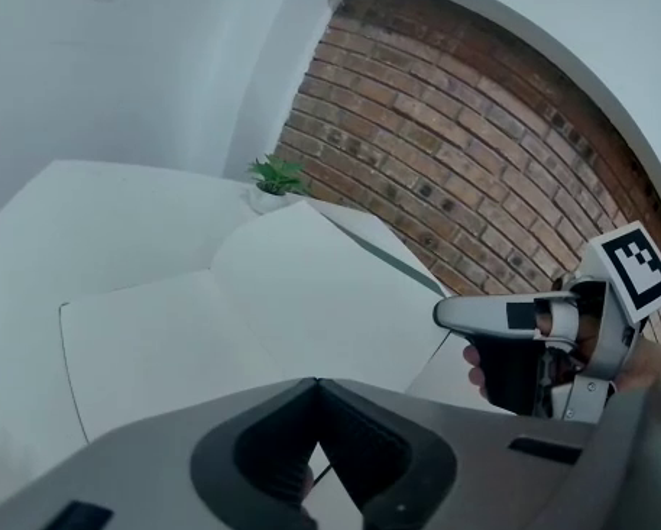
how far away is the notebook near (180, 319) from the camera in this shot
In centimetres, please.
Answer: ~15.5 cm
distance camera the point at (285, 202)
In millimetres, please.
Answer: ~361 mm
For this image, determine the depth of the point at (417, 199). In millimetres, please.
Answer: ~622 mm
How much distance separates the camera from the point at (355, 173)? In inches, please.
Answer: ~25.8 in
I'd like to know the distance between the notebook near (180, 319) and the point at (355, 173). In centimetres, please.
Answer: ~63.4 cm
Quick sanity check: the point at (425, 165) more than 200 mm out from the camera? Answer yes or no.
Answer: yes
